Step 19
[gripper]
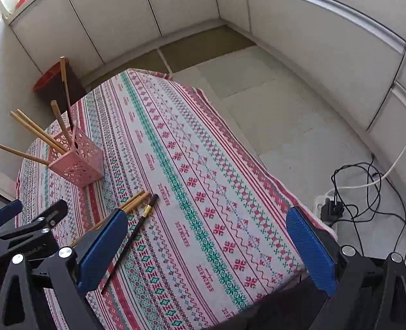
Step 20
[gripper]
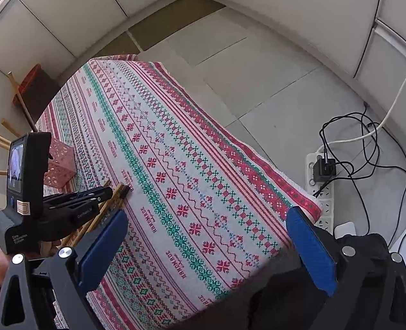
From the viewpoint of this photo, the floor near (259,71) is 58.5 cm away.
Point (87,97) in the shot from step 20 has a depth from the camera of 39.9 cm.
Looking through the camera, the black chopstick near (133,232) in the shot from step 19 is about 28.1 cm away.
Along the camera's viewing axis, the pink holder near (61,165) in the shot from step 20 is 29.7 cm out.
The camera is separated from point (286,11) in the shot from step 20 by 43.6 cm.
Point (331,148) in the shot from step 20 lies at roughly 43.9 cm from the camera.
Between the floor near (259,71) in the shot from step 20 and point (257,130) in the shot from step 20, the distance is 22.4 cm.
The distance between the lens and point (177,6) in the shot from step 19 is 88.1 cm.
